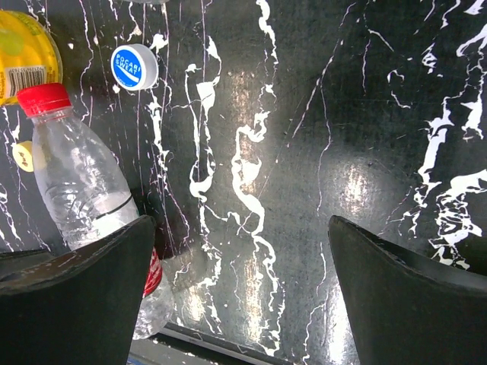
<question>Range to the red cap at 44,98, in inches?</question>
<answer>It's roughly 7.8 inches from the lens.</answer>
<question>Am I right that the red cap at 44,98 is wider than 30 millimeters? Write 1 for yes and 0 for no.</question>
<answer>0</answer>
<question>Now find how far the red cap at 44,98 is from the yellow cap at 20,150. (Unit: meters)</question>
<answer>Looks like 0.128 meters.</answer>
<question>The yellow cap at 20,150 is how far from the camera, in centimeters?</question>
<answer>Close to 29.0 centimeters.</answer>
